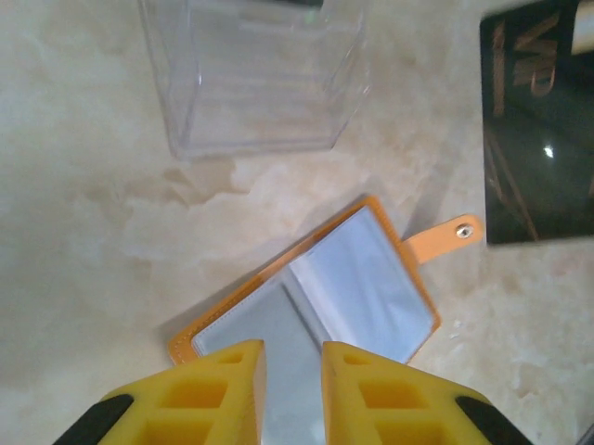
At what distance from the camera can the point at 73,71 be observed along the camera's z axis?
170 millimetres

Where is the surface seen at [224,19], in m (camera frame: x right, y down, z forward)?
(-0.040, -0.125, 0.219)

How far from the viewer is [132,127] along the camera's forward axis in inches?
7.05

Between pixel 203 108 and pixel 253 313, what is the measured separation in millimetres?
114

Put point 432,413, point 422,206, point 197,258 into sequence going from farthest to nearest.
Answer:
point 422,206, point 197,258, point 432,413

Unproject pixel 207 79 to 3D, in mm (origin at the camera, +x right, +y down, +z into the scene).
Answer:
(-47, -83, 205)

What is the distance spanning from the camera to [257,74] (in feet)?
0.732

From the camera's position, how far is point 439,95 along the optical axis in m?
0.320

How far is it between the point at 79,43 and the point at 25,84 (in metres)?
0.034

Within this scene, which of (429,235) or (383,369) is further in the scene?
(429,235)

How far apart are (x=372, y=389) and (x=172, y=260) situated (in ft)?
0.426

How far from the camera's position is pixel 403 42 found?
309 mm

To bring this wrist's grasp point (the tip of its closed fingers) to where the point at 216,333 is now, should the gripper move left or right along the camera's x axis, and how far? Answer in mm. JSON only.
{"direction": "left", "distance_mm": 36}

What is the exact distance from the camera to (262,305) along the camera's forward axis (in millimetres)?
186

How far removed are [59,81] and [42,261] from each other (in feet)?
0.274

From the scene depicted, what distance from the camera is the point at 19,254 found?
146 mm

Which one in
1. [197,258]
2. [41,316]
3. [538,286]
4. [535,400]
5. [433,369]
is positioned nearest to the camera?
[41,316]

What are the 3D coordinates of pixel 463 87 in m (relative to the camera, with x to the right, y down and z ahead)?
(0.164, -0.131, 0.344)

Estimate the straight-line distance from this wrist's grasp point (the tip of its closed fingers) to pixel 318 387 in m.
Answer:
0.113

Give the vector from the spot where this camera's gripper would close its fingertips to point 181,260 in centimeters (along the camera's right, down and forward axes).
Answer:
(-5.4, -1.7, 8.5)

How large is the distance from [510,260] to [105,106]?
33.5 cm

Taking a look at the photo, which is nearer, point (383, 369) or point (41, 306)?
point (383, 369)

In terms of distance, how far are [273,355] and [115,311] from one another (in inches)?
3.05

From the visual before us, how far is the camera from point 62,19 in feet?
0.565

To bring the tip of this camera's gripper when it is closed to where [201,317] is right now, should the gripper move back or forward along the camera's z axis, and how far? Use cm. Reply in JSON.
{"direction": "forward", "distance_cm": 7.8}

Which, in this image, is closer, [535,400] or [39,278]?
[39,278]

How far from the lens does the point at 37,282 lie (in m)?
0.147
